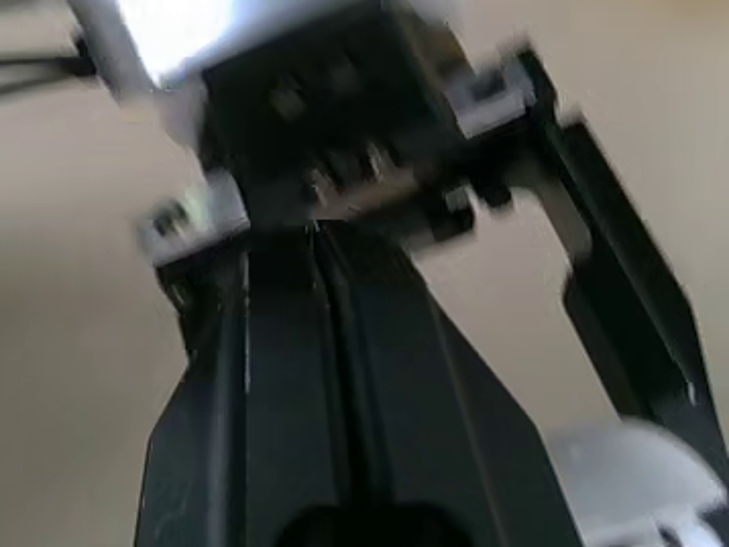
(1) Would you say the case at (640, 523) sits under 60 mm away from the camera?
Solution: No
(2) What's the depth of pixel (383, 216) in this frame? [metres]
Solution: Roughly 0.134 m
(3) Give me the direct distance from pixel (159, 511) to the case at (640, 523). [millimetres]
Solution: Roughly 73 mm
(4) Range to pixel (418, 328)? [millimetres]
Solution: Roughly 73 mm
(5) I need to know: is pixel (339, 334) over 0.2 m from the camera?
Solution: No
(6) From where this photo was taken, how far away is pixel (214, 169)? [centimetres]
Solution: Roughly 12.2 cm
